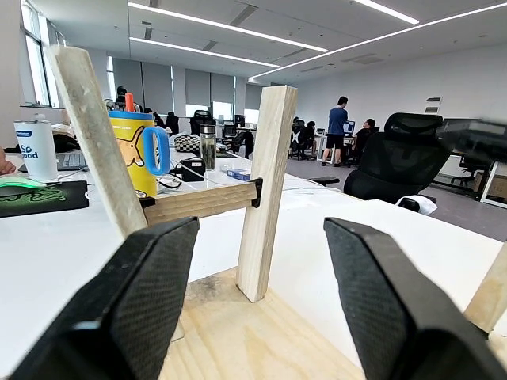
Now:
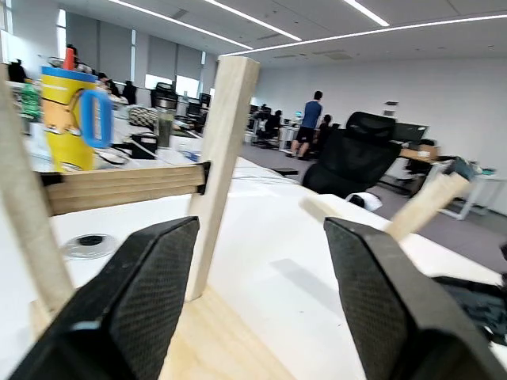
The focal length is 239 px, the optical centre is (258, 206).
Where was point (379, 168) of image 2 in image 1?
[430, 168]
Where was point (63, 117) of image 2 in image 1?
[129, 151]
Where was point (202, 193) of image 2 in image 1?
[256, 206]
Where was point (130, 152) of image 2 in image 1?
[181, 176]
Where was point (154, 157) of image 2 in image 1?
[204, 179]
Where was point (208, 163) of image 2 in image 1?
[260, 179]
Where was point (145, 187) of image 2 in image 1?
[212, 204]
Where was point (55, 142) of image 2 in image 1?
hidden
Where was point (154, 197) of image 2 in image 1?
[219, 212]
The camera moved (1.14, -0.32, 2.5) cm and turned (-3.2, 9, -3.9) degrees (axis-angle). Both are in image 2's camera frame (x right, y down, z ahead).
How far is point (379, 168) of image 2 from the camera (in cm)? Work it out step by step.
Same point in image 1: (430, 168)
Lens distortion: small
Corrected for the turn = (430, 168) rotated by (3.2, -9, 3.9) degrees = (382, 168)
Shift in x = 382 − 379 = 3 px, too small to triangulate
Estimated depth ≈ 138.7 cm
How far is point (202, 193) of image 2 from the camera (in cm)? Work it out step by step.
Same point in image 1: (256, 206)
Lens distortion: small
Corrected for the turn = (256, 206) rotated by (3.2, -9, 3.9) degrees = (219, 191)
Shift in x = 219 − 202 = 17 px
Pixels from centre = 219 − 258 = -39 px
Depth = (focal length × move right − pixels from centre × move ahead) / shift = (239 × 1.14 − (-39) × 2.5) / 17 = (272.46 − (-97.5)) / 17 = 369.96 / 17 = 21.8 cm
